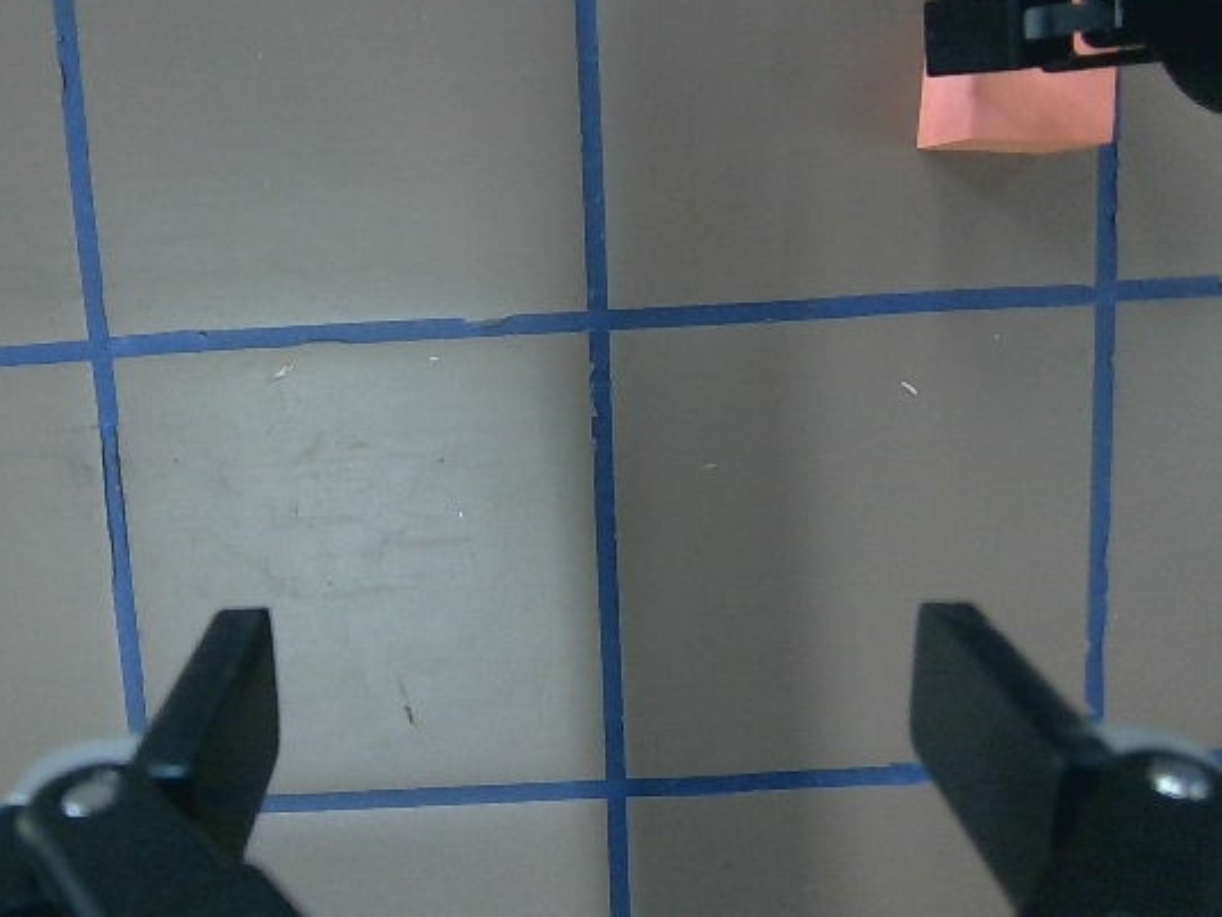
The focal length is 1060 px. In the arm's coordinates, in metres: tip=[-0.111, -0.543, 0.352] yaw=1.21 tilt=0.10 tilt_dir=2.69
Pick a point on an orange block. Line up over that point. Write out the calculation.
Orange block: at (1031, 110)
Spot straight below the gripper: (552, 367)
Error right in the image ≈ 0.197 m
Error up in the image ≈ 0.110 m
Image right, in the arm's axes = (cos(yaw), sin(yaw)) = (cos(1.21), sin(1.21)) = (0.353, 0.936)
Image up, in the arm's axes = (-sin(yaw), cos(yaw)) = (-0.936, 0.353)
Move = error right * image right + error up * image up = 0.197 * (0.353, 0.936) + 0.110 * (-0.936, 0.353) = (-0.033, 0.223) m
New position = tip + move = (-0.111, -0.543) + (-0.033, 0.223) = (-0.144, -0.320) m
Distance to move = sqrt((-0.033)^2 + 0.223^2) = 0.225 m
Lined up already (within 0.02 m)? 0.225 >= 0.02, so no
